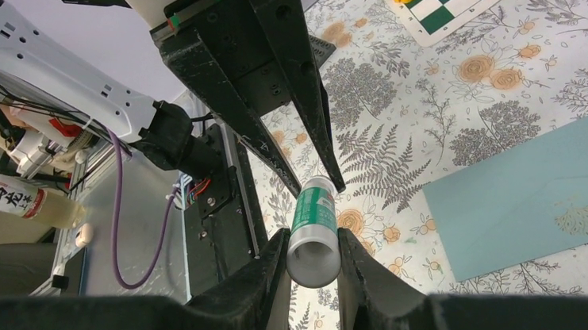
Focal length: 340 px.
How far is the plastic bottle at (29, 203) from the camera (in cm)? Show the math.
True span ≈ 7.3 cm
Opposite edges: (25, 217), (34, 186)
Apparent span = √((34 − 25)² + (217 − 186)²) = 32 px
Distance from the camera = focal length × true span / apparent span = 340 × 7.3 / 32 = 77.6 cm
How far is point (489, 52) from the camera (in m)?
0.402
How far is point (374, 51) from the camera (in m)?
0.511
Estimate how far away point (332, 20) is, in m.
0.607
